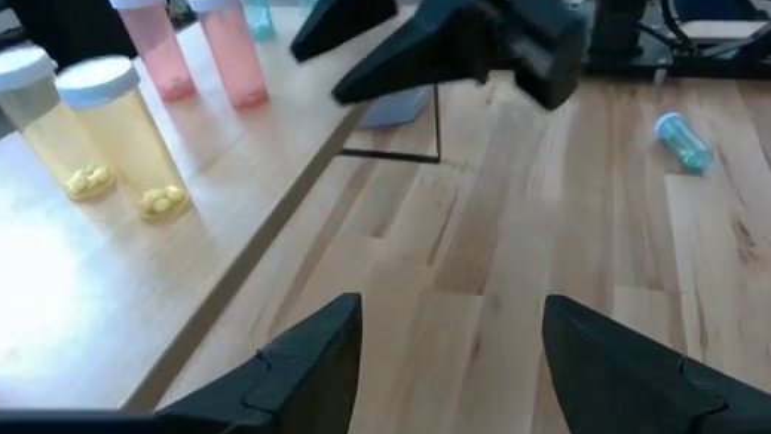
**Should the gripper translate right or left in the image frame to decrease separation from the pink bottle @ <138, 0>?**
left

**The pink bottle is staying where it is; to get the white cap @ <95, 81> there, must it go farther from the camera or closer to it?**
farther

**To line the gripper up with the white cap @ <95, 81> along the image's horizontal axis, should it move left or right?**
left

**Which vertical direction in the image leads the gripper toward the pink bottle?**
up

